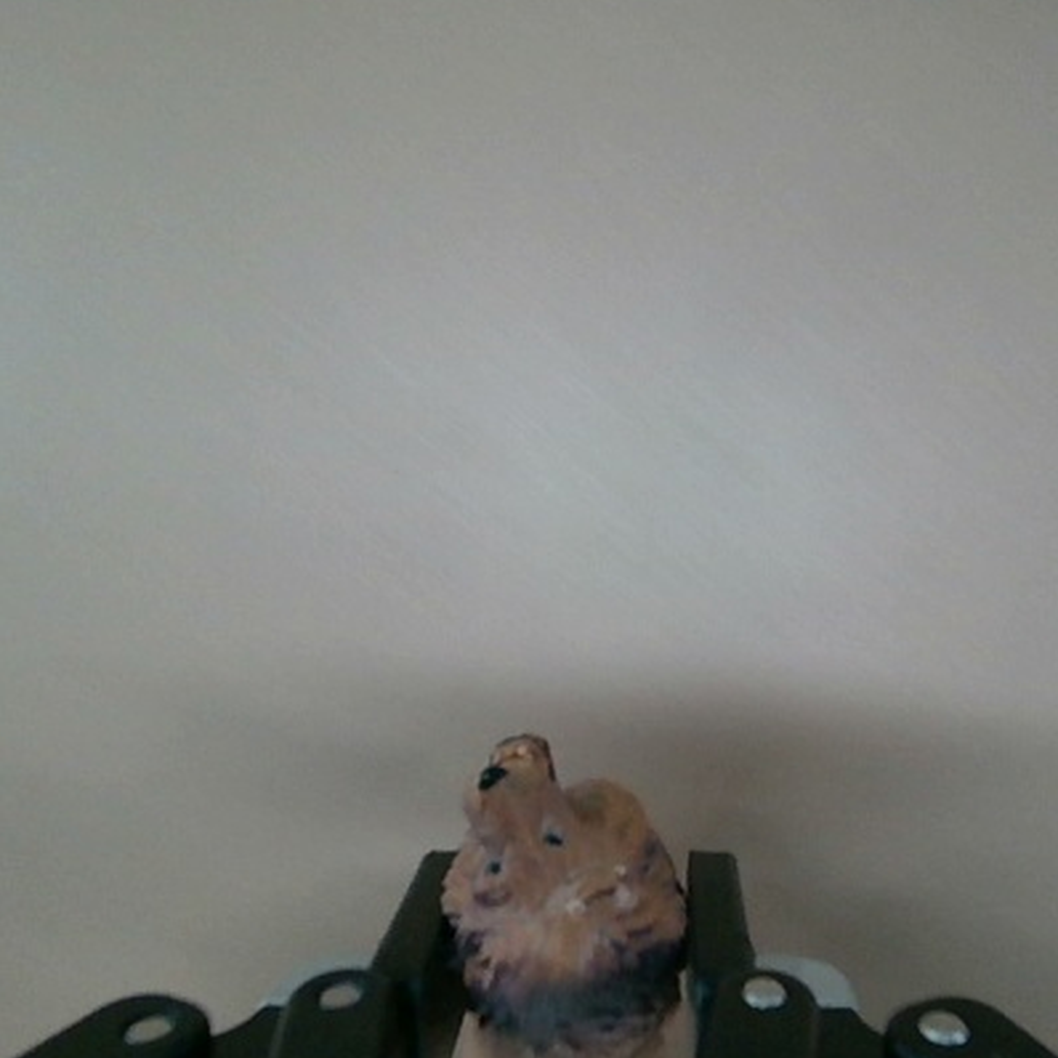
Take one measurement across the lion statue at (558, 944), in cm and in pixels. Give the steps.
Real size ≈ 3.1 cm
Edges: (456, 953), (687, 934)
Size in the image = √((687 − 456)² + (953 − 934)²) = 232 px
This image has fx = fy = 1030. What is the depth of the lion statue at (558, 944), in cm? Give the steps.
Depth = focal length × real size ÷ size in the image = 1030 × 3.1 ÷ 232 = 13.8 cm
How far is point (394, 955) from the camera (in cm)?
12.8
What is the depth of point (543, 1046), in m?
0.134
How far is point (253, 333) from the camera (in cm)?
23.8
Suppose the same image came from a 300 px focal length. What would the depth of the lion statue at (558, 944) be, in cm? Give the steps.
Depth = focal length × real size ÷ size in the image = 300 × 3.1 ÷ 232 = 4.0 cm
